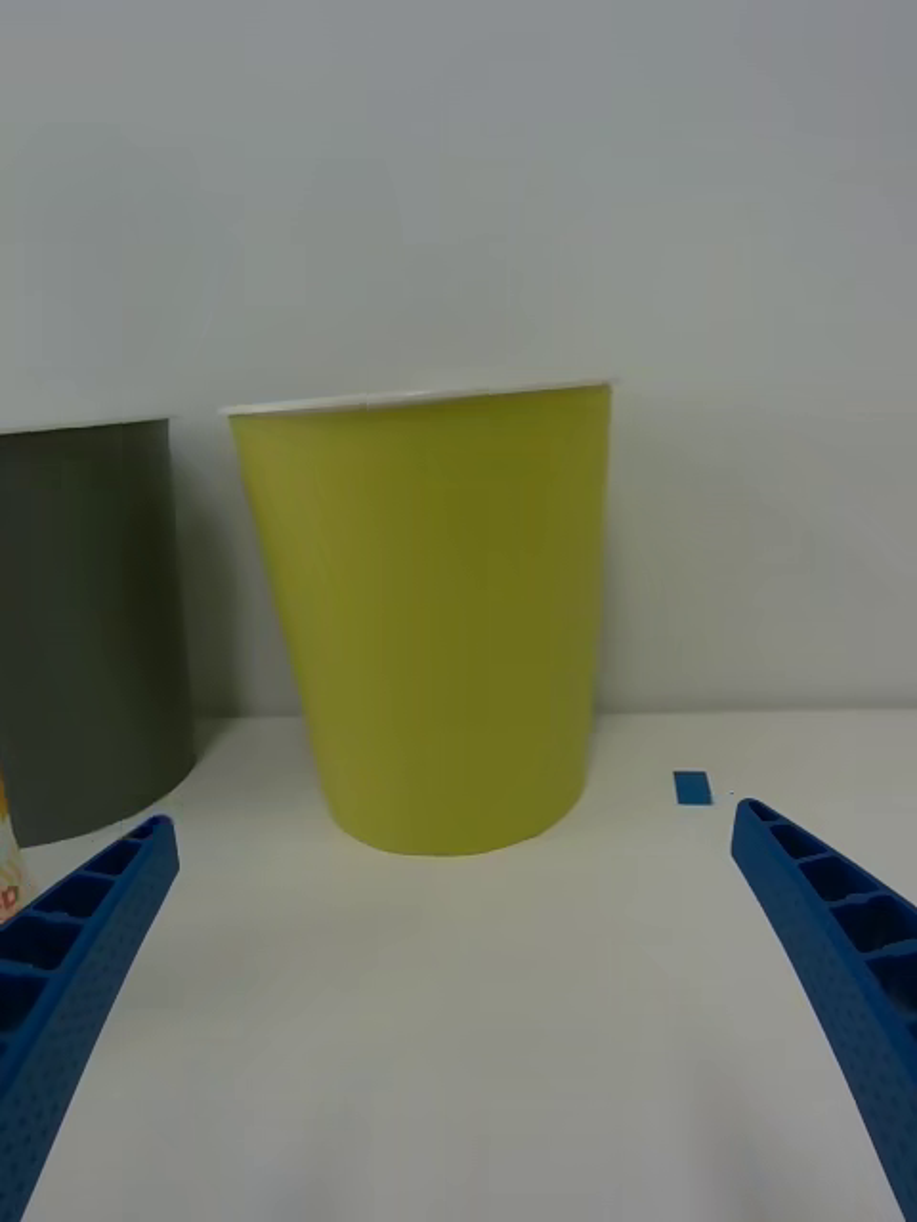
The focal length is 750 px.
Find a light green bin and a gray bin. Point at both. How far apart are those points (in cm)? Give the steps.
Light green bin: pixel (432, 613), depth ≈ 34.7 cm
Gray bin: pixel (83, 621), depth ≈ 41.0 cm
Gap in the image plane ≈ 19.4 cm
Depth gap = 41.0 − 34.7 = 6.3 cm
Total distance = √(gap in the image plane² + depth gap²) = √(19.4² + 6.3²) = 20.4 cm
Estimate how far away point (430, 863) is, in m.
0.386
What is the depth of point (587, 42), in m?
0.420
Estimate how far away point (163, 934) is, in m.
0.348
